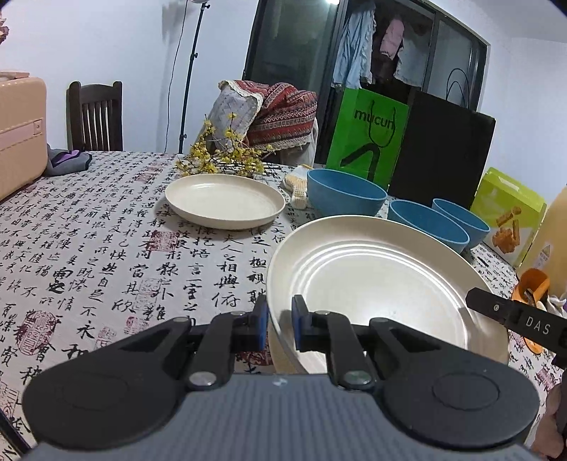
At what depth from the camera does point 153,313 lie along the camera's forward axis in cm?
21.7

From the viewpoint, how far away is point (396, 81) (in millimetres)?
2797

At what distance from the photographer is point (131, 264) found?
10.49 inches

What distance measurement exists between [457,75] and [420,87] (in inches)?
28.61

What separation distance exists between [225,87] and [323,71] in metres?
1.13

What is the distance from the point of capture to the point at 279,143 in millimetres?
1160

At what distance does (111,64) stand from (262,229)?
1138 millimetres

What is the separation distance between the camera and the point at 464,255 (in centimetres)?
46.7

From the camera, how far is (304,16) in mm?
1587

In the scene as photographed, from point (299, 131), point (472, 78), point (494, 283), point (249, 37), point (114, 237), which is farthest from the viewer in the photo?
point (472, 78)

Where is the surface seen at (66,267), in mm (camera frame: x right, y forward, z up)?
(-247, 230, -36)

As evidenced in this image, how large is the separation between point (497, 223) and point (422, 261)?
530 millimetres

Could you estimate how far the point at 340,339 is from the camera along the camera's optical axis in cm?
7.6

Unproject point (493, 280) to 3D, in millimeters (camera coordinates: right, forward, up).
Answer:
(416, 392, -87)

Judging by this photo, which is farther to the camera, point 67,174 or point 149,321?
point 67,174

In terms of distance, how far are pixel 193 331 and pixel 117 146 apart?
4.173 ft

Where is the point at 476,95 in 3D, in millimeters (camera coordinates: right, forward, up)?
(2103, 1957, 1513)

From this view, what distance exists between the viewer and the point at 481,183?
57.5 centimetres

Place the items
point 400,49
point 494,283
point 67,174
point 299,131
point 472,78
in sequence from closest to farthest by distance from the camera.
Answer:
point 494,283 → point 67,174 → point 299,131 → point 472,78 → point 400,49

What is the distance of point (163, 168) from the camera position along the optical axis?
571 millimetres

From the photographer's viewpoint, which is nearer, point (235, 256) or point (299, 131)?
point (235, 256)

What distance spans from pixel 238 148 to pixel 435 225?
0.44 meters

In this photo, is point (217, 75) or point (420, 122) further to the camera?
point (217, 75)
